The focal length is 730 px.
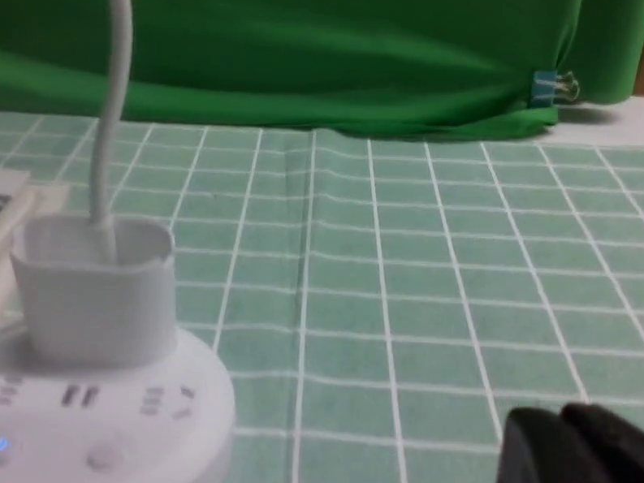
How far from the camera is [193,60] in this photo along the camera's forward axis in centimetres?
66.4

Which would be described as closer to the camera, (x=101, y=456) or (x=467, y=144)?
(x=101, y=456)

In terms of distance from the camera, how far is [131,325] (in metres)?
0.326

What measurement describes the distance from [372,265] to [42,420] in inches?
9.54

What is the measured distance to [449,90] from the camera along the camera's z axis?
0.695 meters

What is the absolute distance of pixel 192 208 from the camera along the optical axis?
0.531m

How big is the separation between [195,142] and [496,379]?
34.6 cm

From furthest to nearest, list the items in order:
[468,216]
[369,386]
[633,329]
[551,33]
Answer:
[551,33] > [468,216] > [633,329] > [369,386]

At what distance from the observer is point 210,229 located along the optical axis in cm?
50.8

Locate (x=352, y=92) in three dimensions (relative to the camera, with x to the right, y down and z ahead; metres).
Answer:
(0.028, -0.138, 0.689)

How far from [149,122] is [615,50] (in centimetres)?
43.9

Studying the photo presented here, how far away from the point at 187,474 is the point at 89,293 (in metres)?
0.089

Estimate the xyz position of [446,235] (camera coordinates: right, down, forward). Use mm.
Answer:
(88, -4, 527)

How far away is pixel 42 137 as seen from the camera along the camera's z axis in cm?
62.0

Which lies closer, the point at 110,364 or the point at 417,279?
the point at 110,364

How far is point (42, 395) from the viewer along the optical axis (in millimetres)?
318

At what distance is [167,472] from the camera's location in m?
0.290

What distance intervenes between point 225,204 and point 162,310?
8.54 inches

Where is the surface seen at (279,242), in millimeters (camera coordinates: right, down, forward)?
(-29, 1, 500)

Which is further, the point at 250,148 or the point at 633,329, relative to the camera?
the point at 250,148

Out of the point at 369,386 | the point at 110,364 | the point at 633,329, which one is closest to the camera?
the point at 110,364

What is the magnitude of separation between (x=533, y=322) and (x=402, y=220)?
5.27 inches

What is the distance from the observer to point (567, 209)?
0.572 meters
